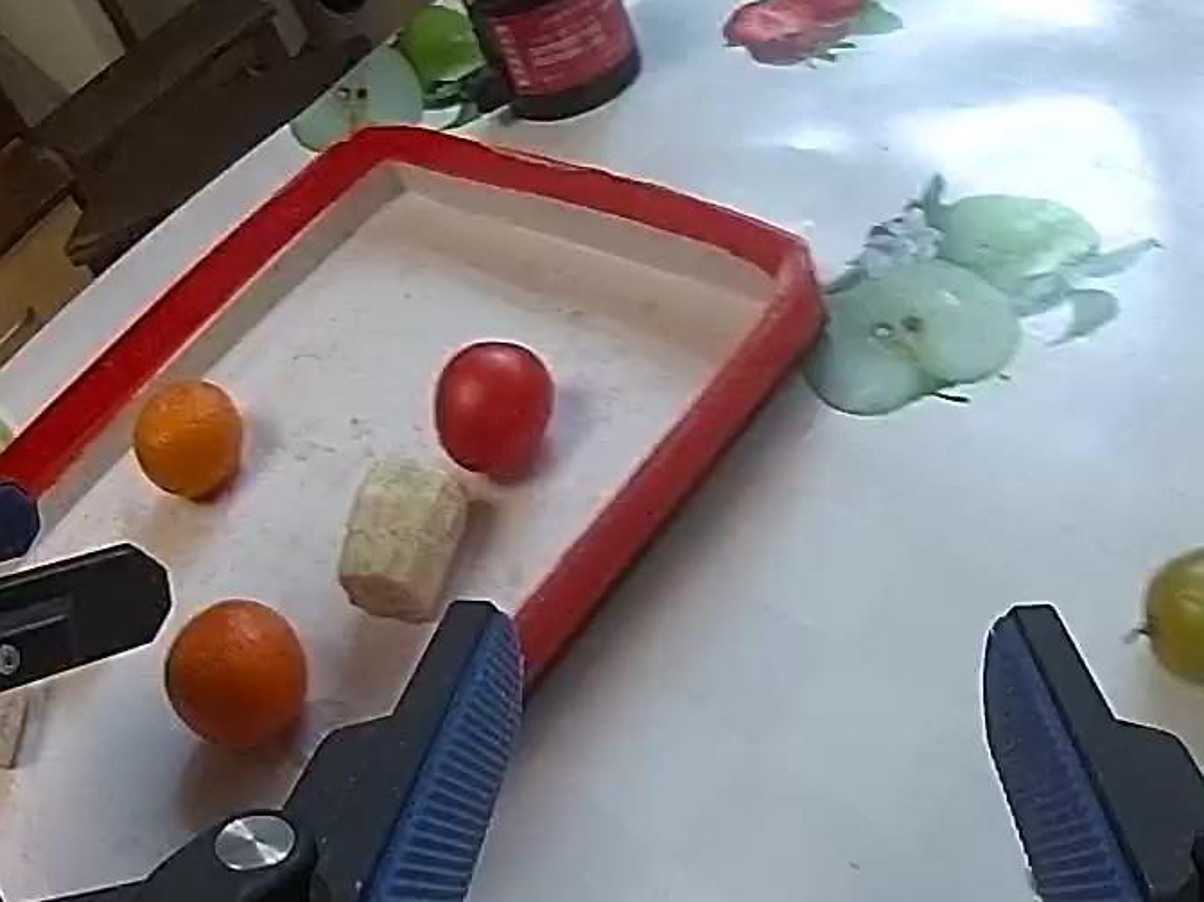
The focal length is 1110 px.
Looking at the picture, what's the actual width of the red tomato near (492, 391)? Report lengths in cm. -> 3.0
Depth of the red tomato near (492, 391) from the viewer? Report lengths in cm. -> 27.2
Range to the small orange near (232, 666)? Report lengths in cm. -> 22.6
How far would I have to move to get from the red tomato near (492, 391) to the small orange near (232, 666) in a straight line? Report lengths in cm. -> 9.4
